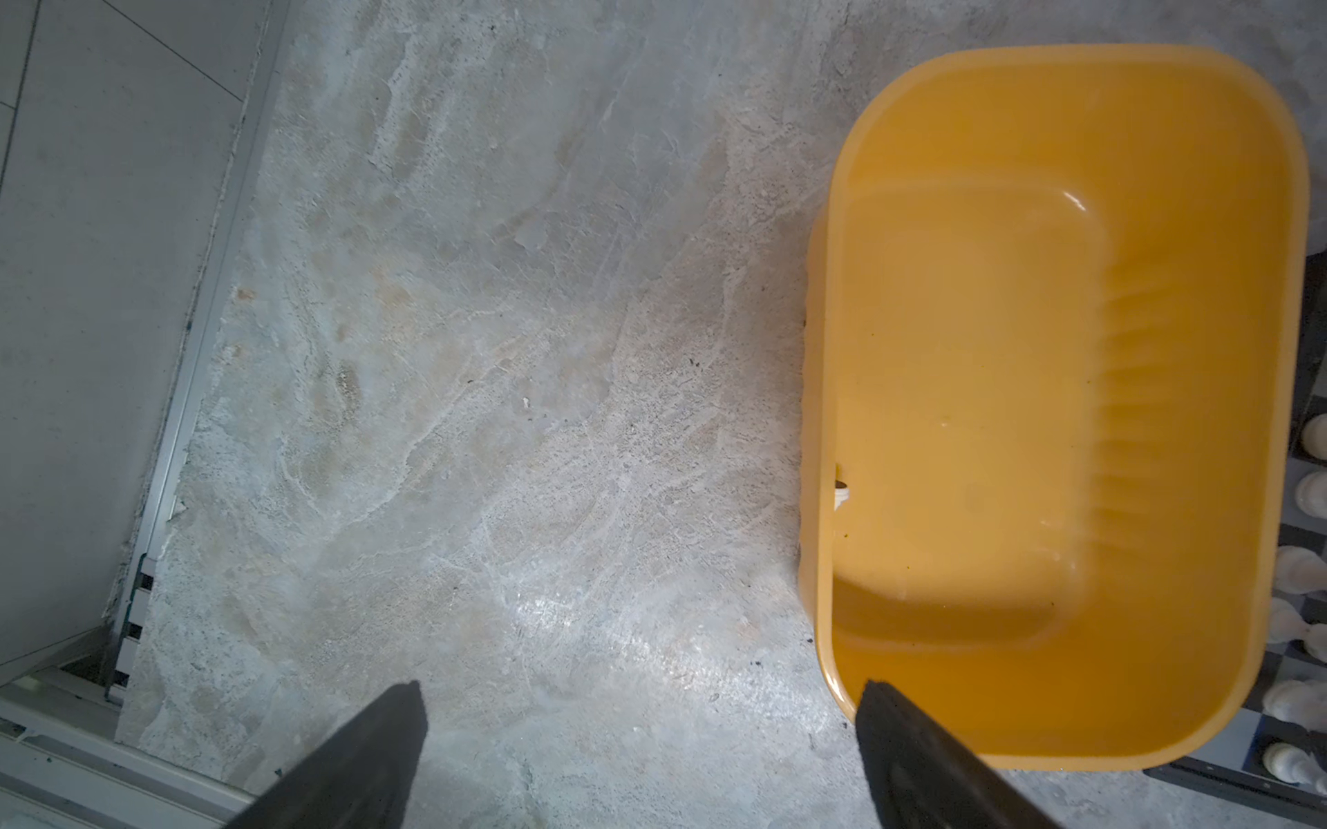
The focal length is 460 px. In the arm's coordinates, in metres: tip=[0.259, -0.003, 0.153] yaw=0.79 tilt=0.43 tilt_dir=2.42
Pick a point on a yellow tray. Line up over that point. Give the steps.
Yellow tray: at (1057, 257)
Spot straight below the gripper: (643, 532)
Error right in the picture ≈ 0.201 m
Error up in the picture ≈ 0.128 m
Picture right, in the arm's axes = (cos(yaw), sin(yaw)) = (cos(0.79), sin(0.79)) = (0.704, 0.710)
Picture up, in the arm's axes = (-sin(yaw), cos(yaw)) = (-0.710, 0.704)
Move = error right * picture right + error up * picture up = 0.201 * (0.704, 0.710) + 0.128 * (-0.710, 0.704) = (0.051, 0.233) m
Goal = tip + move = (0.259, -0.003) + (0.051, 0.233) = (0.310, 0.230) m
Length of the move = sqrt(0.051^2 + 0.233^2) = 0.239 m
Lined up already (within 0.02 m)? 0.239 >= 0.02, so no
